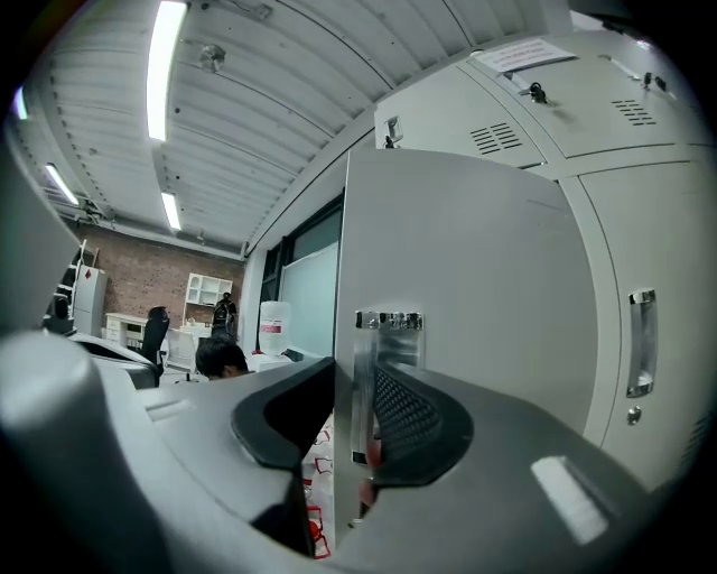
What's the depth of the spot at pixel (288, 269) in this frame?
2.67 m
Of the spot at pixel (438, 394) and the spot at pixel (264, 357), which sits deeper in the scene?
the spot at pixel (264, 357)
How far are the spot at pixel (438, 394) and the spot at pixel (203, 230) from each other?
4.78 m
So how far away from us is the spot at pixel (203, 230) in this picture?
2.98 m
what is distance of the spot at pixel (307, 194) to the camera
1.88 m
What distance separates the spot at pixel (385, 239) from the camera?
0.11 m
What's the distance to the spot at pixel (371, 385) from the camera position?
0.10 m
